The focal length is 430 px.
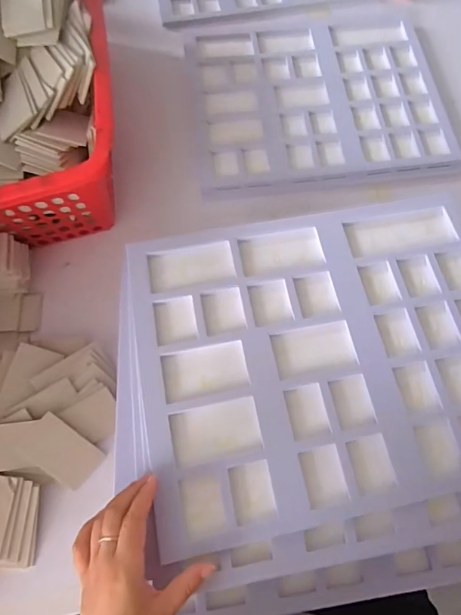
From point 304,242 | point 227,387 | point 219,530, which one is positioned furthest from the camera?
point 304,242

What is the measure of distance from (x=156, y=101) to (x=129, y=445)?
55.6 cm

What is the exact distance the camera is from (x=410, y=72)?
0.747 m

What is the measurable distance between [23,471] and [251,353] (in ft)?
0.975

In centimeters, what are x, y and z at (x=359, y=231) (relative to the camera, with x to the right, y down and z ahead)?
(16.7, -9.7, 54.3)

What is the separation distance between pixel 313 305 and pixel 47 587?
0.443 meters

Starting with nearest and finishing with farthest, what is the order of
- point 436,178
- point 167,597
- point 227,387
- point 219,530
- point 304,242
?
point 167,597, point 219,530, point 227,387, point 304,242, point 436,178

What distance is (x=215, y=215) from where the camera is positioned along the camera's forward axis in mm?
667

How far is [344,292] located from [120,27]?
673mm

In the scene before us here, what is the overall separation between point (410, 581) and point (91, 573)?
31.5 cm

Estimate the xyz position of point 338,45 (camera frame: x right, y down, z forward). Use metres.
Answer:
(0.198, -0.479, 0.778)

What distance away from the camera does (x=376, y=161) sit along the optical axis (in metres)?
0.683

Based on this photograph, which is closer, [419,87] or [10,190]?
[10,190]

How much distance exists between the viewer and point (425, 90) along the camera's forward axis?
0.728m

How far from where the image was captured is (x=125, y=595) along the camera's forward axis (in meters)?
0.345

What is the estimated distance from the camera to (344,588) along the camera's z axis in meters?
0.433

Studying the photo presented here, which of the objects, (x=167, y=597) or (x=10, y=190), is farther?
(x=10, y=190)

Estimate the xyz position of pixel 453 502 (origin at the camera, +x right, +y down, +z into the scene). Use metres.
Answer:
(0.223, 0.195, 0.412)

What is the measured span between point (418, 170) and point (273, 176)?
234 millimetres

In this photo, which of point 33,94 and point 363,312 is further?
point 33,94

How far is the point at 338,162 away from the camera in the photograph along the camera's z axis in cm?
68.8

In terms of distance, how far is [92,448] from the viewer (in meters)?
0.538

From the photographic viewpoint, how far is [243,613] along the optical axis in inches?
16.74
